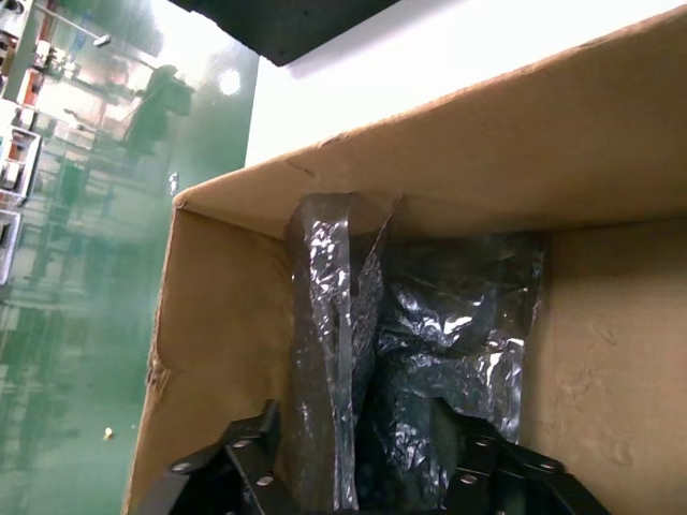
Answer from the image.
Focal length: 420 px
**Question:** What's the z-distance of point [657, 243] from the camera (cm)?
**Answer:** 22.6 cm from the camera.

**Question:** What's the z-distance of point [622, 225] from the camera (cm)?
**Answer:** 23.8 cm from the camera.

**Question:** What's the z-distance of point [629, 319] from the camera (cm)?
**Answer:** 22.7 cm from the camera.

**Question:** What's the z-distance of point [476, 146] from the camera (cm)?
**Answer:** 16.9 cm from the camera.

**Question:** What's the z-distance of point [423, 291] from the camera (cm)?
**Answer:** 29.8 cm from the camera.

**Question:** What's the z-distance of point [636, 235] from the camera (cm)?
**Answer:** 23.3 cm from the camera.

